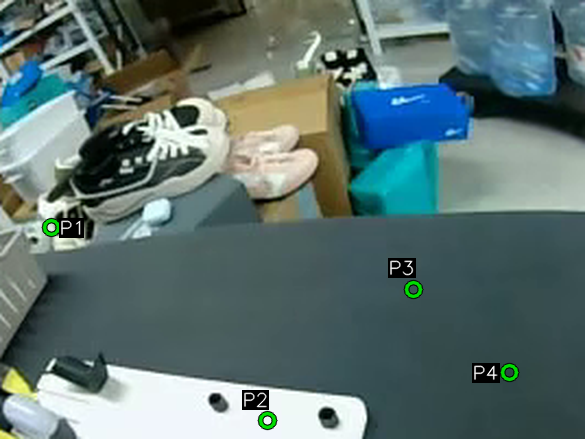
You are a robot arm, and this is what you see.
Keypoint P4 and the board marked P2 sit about sixteen centimetres from each other.
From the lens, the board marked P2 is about twenty-eight centimetres away.
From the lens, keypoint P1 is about ninety-four centimetres away.
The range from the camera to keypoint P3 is thirty-four centimetres.
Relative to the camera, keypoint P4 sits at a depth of twenty-seven centimetres.
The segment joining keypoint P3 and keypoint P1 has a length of eighty-seven centimetres.
